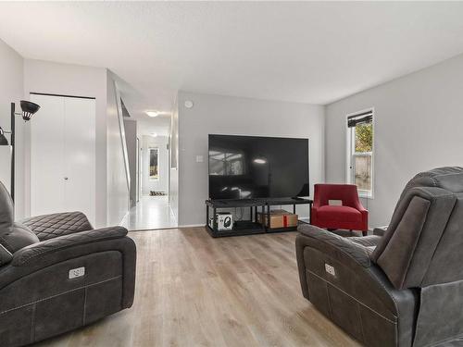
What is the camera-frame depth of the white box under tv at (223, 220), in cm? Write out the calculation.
Opposite edges: (225, 212), (225, 230)
Actual span parallel to the image plane ≈ 30.5 cm
Apparent span = 230 - 212 = 18 px
Focal length ≈ 240 px
Depth = focal length * actual span / apparent span = 240 * 30.5 / 18 = 406.7 cm
